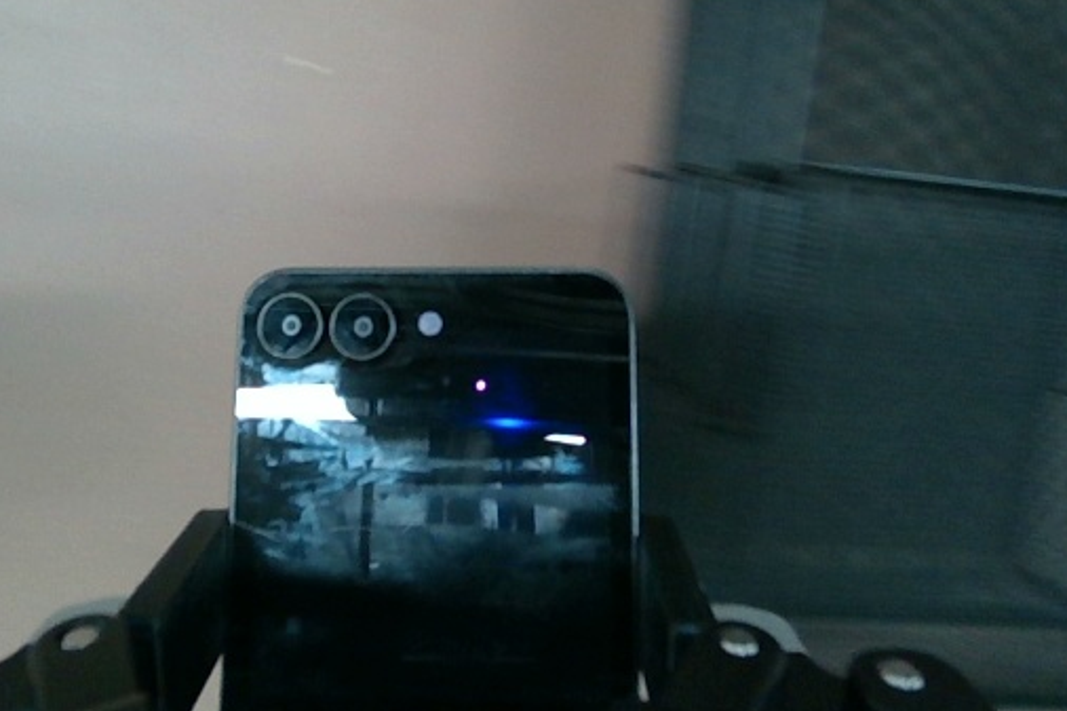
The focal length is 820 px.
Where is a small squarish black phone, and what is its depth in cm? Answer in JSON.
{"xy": [435, 522], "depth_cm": 14.5}
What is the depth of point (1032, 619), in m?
0.397
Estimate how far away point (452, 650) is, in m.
0.139
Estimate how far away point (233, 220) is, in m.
0.371
